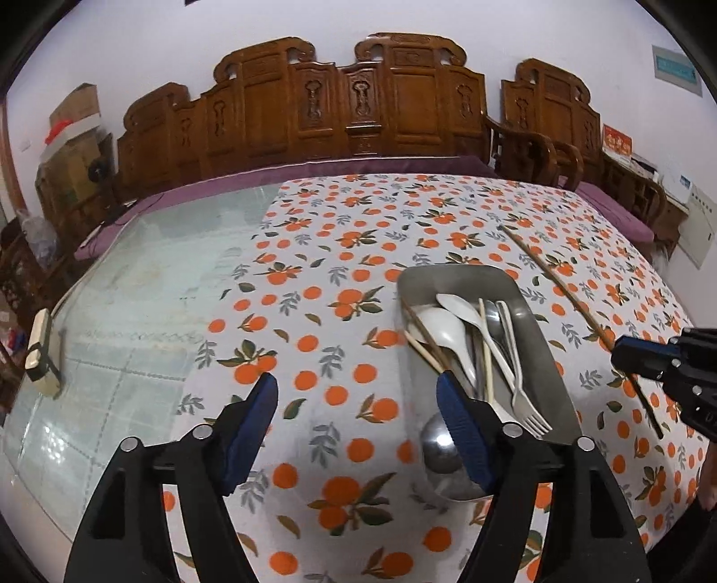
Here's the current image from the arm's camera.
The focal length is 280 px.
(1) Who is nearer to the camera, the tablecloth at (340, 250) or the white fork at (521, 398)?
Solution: white fork
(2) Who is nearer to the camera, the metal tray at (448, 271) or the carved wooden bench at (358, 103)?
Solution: metal tray
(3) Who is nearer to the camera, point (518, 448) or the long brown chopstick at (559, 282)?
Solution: point (518, 448)
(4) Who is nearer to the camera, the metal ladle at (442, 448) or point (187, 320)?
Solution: metal ladle at (442, 448)
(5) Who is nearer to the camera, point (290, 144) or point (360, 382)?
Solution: point (360, 382)
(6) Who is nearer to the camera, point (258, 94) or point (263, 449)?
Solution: point (263, 449)
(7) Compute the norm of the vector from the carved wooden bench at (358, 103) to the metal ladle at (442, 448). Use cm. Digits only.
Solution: 130.8
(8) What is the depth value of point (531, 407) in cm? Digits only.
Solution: 18.9
